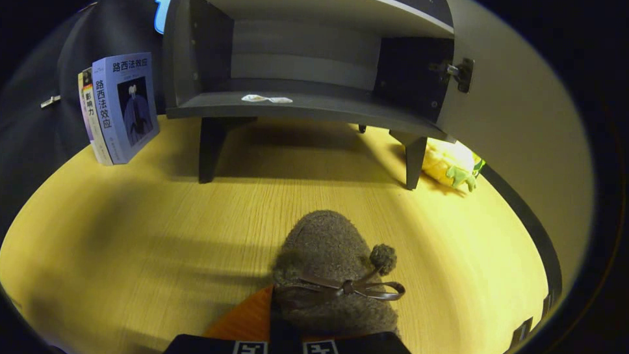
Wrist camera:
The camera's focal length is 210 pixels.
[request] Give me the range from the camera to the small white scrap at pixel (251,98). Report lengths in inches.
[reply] 9.1 in.
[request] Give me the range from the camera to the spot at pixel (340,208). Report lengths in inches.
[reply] 10.4 in.
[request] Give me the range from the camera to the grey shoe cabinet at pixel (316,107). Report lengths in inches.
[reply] 8.7 in.
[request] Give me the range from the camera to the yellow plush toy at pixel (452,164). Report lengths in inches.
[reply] 12.5 in.
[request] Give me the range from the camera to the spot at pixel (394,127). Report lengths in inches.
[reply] 9.5 in.
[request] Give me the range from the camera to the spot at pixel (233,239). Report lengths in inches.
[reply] 7.8 in.
